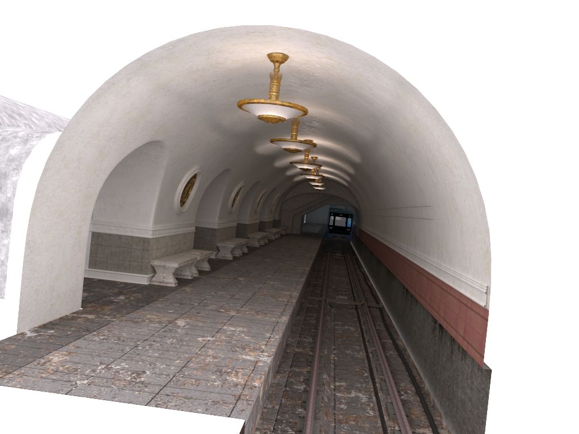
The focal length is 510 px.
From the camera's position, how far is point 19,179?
26.5 ft

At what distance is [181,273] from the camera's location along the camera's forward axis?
11915 millimetres

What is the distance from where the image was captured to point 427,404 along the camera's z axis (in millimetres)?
8186

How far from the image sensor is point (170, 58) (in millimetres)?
6550

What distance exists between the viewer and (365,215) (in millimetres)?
28496

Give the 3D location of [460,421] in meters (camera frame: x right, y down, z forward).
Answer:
(2.29, 2.74, 6.84)

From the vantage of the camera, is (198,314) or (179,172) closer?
(198,314)

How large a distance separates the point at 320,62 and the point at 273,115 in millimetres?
1019

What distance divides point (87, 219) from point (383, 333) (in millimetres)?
7957

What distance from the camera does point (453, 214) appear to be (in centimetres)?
741

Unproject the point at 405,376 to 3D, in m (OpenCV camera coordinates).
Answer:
(2.17, 2.98, 9.50)

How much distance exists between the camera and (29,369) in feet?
16.9

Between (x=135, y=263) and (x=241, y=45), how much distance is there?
570 centimetres

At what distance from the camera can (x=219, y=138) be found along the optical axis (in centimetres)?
1171

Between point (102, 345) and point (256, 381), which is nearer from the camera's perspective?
point (256, 381)

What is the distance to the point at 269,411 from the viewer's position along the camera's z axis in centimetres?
725

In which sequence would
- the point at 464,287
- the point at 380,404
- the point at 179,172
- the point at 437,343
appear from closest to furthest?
the point at 464,287
the point at 380,404
the point at 437,343
the point at 179,172

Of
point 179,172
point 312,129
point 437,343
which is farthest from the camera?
point 312,129

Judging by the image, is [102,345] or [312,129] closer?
[102,345]

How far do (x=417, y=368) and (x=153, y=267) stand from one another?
19.2 ft

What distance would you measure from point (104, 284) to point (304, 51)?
6.22m

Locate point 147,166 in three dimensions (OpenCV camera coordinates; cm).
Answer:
(-285, -101, 1022)

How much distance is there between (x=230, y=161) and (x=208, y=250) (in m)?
3.61
